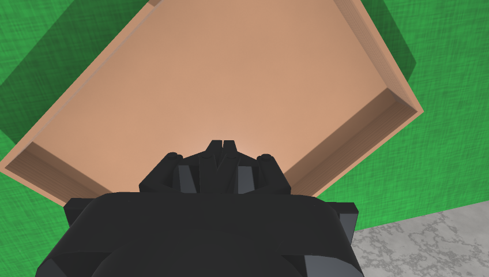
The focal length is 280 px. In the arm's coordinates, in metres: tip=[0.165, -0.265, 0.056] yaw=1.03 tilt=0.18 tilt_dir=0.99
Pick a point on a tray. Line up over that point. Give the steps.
Tray: pixel (222, 88)
Spot straight below the gripper: (212, 109)
Gap right in the picture ~ 0.009 m
Gap up in the picture ~ 0.016 m
Picture right, in the arm's axes = (cos(yaw), sin(yaw)) = (cos(1.03), sin(1.03)) = (0.515, 0.857)
Picture up, in the arm's axes = (-sin(yaw), cos(yaw)) = (-0.857, 0.515)
Move = gap right * picture right + gap up * picture up = 0.009 * (0.515, 0.857) + 0.016 * (-0.857, 0.515) = (-0.009, 0.016) m
Target = tip + move = (0.165, -0.265) + (-0.009, 0.016) = (0.156, -0.249) m
Length of the move = sqrt((-0.009)**2 + 0.016**2) = 0.018 m
Lined up before moving (within 0.02 m)? 0.018 < 0.02, so yes
